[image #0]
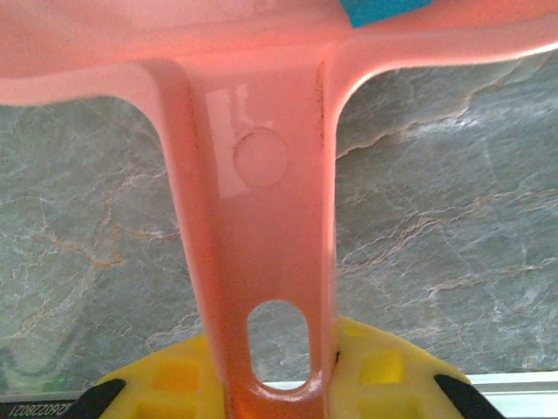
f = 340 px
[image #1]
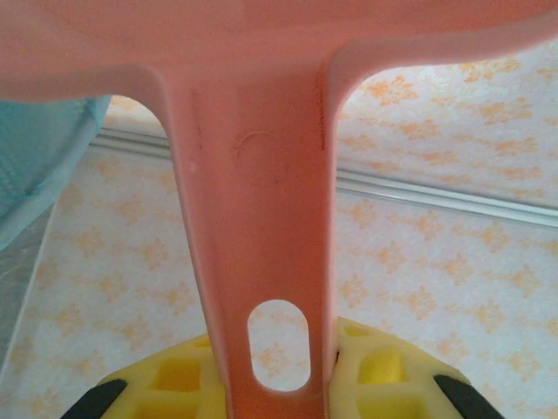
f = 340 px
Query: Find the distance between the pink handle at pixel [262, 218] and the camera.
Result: About 6.9cm
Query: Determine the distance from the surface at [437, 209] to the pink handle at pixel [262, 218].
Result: About 65.1cm
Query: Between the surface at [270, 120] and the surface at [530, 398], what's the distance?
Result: About 75.3cm
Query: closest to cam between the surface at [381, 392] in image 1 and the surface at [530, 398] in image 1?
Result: The surface at [381, 392] in image 1
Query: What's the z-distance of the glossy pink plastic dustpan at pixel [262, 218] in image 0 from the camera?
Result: About 6.9cm
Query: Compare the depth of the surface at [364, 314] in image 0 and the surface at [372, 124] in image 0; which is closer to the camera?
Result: The surface at [372, 124] in image 0
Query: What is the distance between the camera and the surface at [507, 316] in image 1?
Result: About 60.5cm
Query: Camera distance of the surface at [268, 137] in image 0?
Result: About 6.3cm
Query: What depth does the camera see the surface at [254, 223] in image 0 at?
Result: About 6.9cm
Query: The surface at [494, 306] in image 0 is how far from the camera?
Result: About 12.2cm
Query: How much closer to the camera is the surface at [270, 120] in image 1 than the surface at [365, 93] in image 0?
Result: 2.4cm
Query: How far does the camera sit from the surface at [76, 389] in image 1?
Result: About 58.5cm
